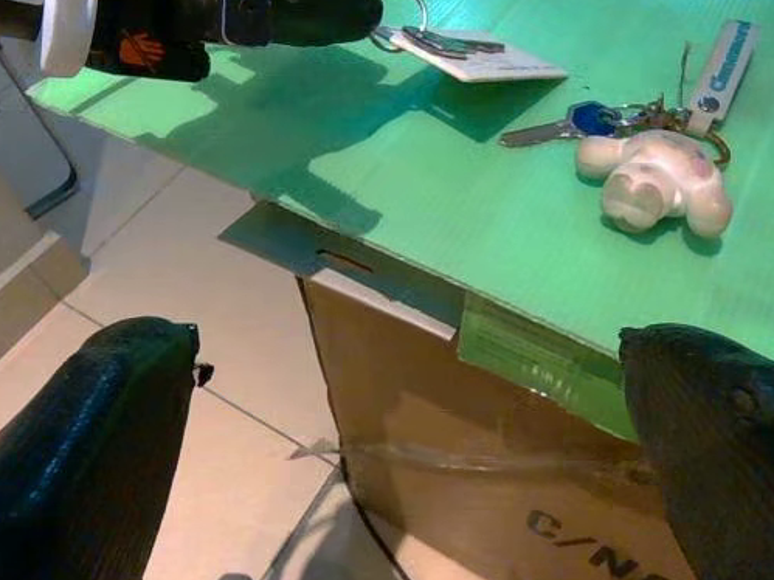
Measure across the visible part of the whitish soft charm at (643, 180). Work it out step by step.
True span ~ 4.3 cm
Edge pixels: (583, 176), (722, 186)
Span in pixels = sqrt((722 - 583)**2 + (186 - 176)**2) = 139 px
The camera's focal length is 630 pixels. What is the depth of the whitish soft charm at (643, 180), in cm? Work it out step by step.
Distance from the camera = focal length * true span / span in pixels = 630 * 4.3 / 139 = 19.5 cm
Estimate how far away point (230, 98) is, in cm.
26.5
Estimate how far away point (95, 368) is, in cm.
7.4
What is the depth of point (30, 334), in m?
0.955
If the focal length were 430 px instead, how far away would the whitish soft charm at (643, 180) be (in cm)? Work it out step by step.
Distance from the camera = focal length * true span / span in pixels = 430 * 4.3 / 139 = 13.3 cm
